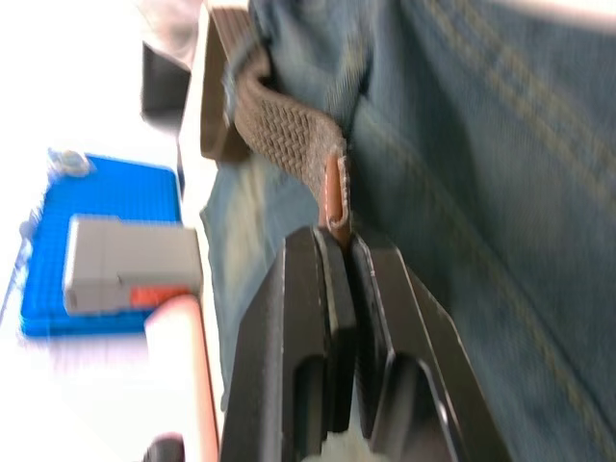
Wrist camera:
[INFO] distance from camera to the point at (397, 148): 0.114 m.
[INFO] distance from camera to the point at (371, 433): 0.065 m.
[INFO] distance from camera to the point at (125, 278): 0.485 m.
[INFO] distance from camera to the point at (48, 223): 0.592 m.
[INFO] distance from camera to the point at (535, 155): 0.094 m.
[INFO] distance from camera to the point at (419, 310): 0.062 m.
